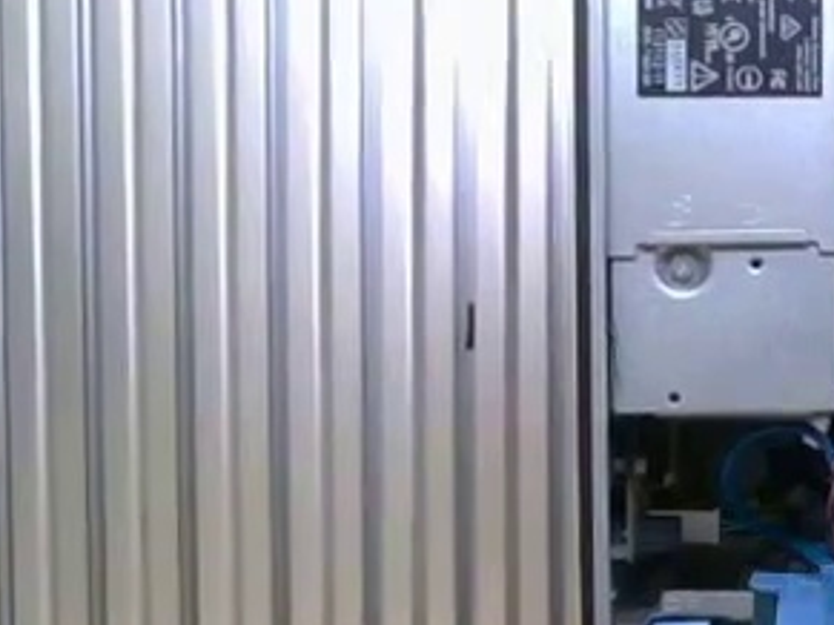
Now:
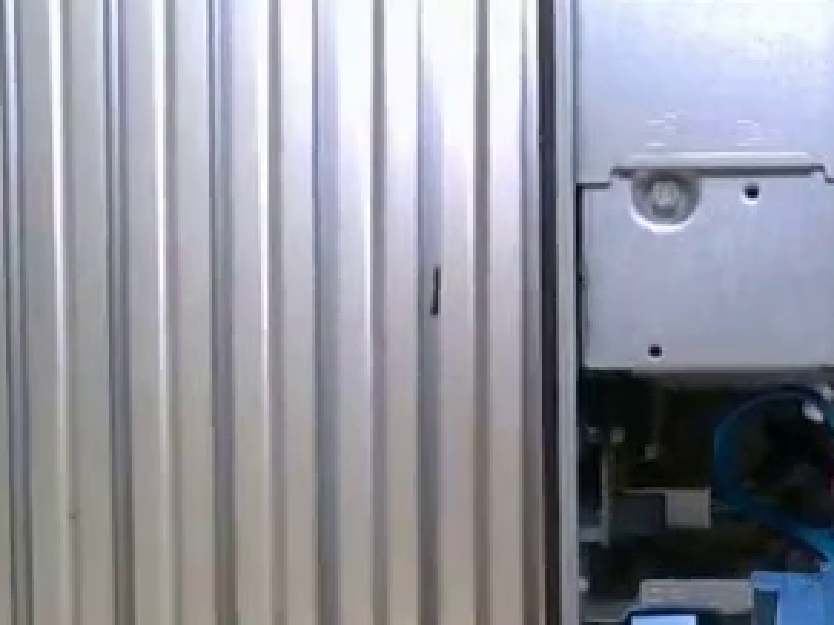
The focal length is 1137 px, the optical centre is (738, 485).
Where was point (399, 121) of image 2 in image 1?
[438, 174]
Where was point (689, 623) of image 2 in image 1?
out of view
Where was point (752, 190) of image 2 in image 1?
[756, 262]
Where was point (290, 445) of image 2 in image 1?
[340, 466]
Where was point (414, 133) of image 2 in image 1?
[450, 188]
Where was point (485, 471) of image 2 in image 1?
[515, 489]
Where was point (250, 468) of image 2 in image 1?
[303, 487]
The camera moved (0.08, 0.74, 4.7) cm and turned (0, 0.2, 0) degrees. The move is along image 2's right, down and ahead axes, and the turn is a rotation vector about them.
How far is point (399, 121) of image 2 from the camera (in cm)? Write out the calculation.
Match in image 1: (438, 174)
Lens distortion: small
Corrected for the turn = (438, 174) rotated by (0, -0.2, 0) degrees = (434, 174)
Shift in y = 174 - 121 = 53 px
Pixels from centre = 174 - 485 = -311 px
Depth = (focal length · move down - pixels from centre · move ahead) / shift = (1137 · 0.74 - (-311) · 4.7) / 53 = (841.38 - (-1461.7)) / 53 = 2303.08 / 53 = 43.5 cm
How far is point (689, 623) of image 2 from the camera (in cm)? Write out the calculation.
Match in image 1: out of view, so can't triangulate
Depth ≈ 27.1 cm
